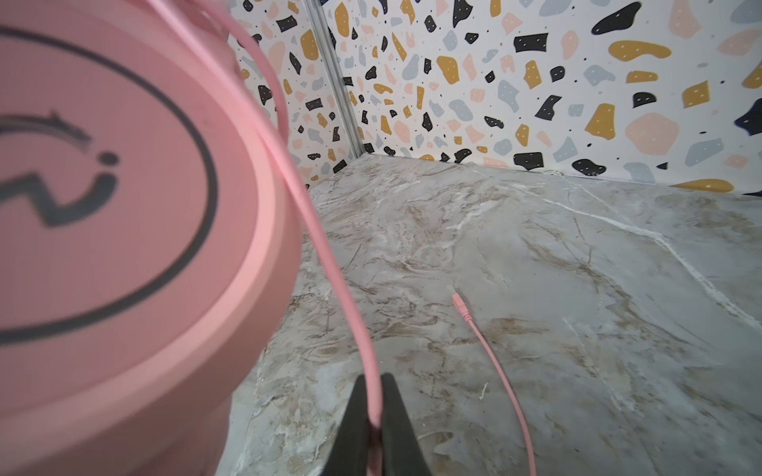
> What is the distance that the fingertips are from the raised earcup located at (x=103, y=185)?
The raised earcup located at (x=103, y=185) is 91 mm away.
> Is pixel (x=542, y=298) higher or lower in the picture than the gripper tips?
Pixel (x=542, y=298) is higher in the picture.
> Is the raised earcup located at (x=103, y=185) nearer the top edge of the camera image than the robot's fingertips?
Yes.
